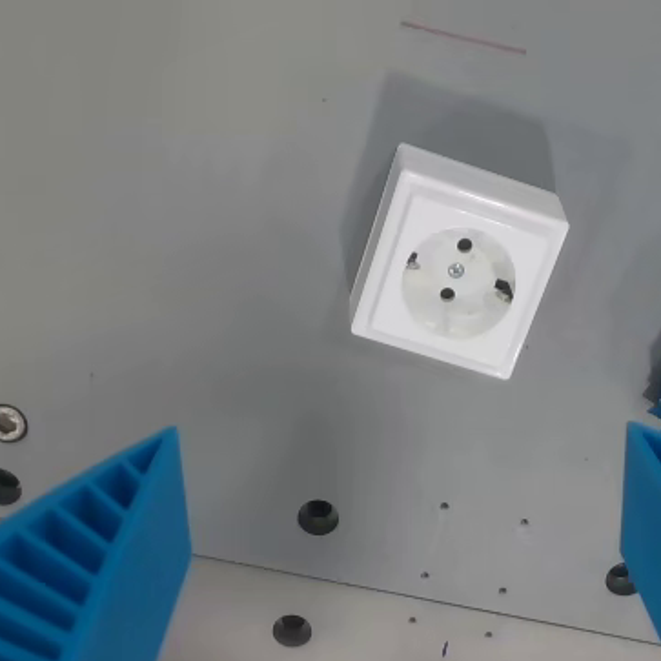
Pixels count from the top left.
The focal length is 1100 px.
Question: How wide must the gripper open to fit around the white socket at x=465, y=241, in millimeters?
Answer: 63

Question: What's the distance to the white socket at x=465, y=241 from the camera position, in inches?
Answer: 15.5

